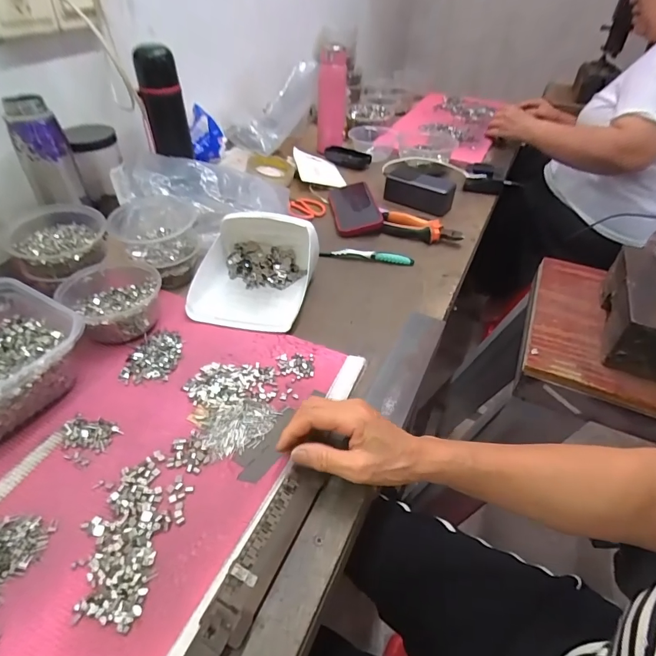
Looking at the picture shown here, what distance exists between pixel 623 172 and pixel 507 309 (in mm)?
561

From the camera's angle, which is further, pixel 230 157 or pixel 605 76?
pixel 605 76

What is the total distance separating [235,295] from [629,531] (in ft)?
1.651

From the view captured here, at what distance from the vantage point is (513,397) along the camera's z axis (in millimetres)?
595

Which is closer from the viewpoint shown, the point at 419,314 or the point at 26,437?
the point at 26,437

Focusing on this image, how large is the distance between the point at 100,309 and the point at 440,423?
36.35 inches

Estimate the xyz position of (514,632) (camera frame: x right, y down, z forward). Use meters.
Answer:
(0.198, 0.323, 0.438)

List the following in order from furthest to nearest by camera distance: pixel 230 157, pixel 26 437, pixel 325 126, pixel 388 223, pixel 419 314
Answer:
pixel 325 126 > pixel 230 157 > pixel 388 223 > pixel 419 314 > pixel 26 437

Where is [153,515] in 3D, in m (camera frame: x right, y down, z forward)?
(-0.148, 0.159, 0.350)

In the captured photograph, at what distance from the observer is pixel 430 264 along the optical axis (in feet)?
2.169

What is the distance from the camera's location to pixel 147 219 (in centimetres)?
61.8

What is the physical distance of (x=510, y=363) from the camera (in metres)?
0.882

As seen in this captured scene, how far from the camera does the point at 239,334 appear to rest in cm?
52.1

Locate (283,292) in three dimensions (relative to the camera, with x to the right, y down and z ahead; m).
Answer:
(-0.063, -0.050, 0.584)

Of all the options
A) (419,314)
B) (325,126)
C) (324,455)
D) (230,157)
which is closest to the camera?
(324,455)

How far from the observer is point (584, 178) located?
0.991m

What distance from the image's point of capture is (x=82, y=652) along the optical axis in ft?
0.931

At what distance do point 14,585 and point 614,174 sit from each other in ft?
3.919

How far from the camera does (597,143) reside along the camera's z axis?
0.873m

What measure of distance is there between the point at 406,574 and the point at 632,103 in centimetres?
100.1

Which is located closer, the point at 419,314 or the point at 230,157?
the point at 419,314

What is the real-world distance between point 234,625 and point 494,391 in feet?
2.718

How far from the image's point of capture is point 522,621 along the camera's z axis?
17.40 inches
